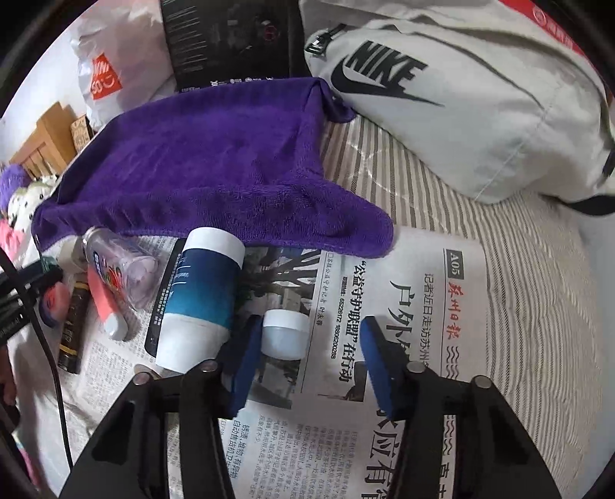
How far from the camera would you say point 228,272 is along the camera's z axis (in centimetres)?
11.0

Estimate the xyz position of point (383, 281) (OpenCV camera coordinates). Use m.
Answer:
(0.042, 0.012, 0.136)

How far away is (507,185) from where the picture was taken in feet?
0.492

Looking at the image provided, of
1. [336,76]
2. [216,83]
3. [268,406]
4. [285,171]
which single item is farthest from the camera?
[216,83]

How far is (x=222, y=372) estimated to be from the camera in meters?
0.071

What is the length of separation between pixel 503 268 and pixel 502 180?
0.075 meters

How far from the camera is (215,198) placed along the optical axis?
125mm

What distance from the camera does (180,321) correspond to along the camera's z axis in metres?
0.091

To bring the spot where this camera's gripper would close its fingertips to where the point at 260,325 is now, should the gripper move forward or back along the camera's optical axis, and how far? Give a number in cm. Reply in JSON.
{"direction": "back", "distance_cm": 2.0}

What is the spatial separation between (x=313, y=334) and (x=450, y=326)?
0.081 meters

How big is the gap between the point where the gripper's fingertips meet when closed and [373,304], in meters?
0.036

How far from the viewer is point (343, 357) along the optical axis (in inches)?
4.61

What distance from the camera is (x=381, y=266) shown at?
0.140 meters

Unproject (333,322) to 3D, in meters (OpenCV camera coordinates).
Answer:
(0.011, 0.033, 0.127)

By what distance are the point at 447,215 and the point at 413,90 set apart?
113mm

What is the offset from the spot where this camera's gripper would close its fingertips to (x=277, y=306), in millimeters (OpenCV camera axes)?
(-21, -11, 2)

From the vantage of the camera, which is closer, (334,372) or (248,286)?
(334,372)

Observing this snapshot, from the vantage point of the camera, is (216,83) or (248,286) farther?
(216,83)

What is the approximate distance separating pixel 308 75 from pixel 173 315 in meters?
0.372

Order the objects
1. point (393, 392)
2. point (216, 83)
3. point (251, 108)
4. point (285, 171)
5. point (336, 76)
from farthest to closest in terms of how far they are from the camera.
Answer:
point (216, 83), point (251, 108), point (336, 76), point (285, 171), point (393, 392)

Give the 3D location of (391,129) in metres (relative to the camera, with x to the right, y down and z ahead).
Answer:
(0.080, -0.134, 0.205)

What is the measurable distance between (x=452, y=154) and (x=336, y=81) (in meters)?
0.157

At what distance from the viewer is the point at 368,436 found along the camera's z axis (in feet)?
0.312

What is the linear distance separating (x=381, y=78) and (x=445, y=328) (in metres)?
0.219

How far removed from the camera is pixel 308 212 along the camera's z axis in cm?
13.3

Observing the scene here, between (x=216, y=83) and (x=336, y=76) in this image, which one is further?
(x=216, y=83)

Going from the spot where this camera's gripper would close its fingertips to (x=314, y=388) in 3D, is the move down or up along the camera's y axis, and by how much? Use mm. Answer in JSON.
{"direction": "down", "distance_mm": 29}
